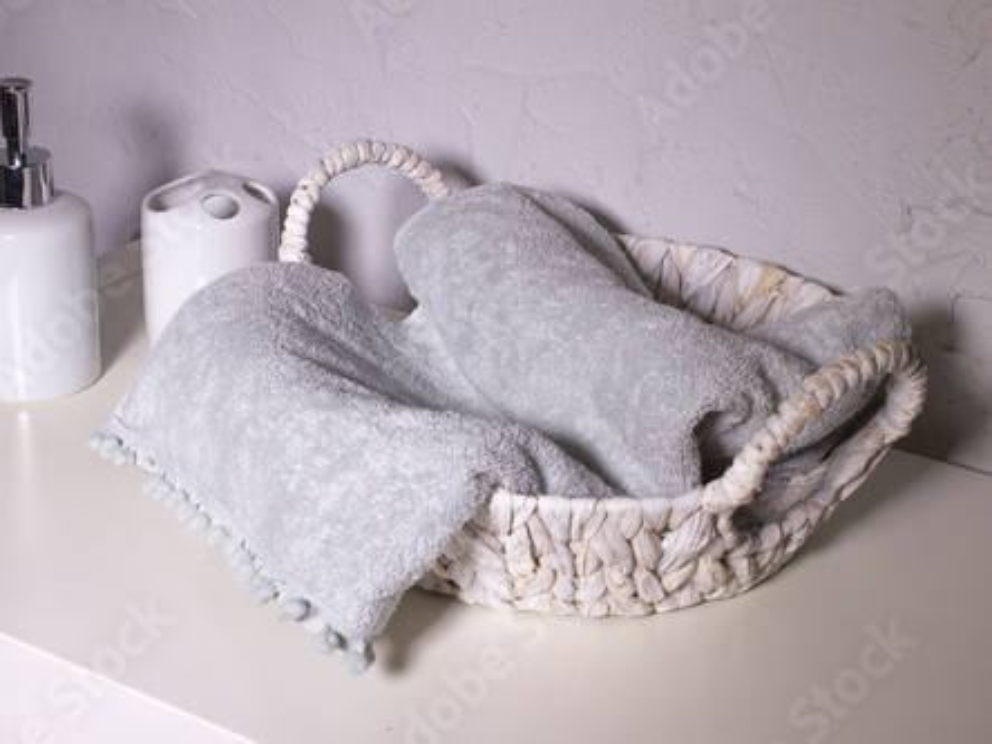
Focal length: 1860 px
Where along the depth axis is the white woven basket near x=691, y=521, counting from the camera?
Approx. 857 millimeters.
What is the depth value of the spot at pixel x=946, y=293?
Approx. 1010 millimeters.
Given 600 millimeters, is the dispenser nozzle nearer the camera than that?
Nope.
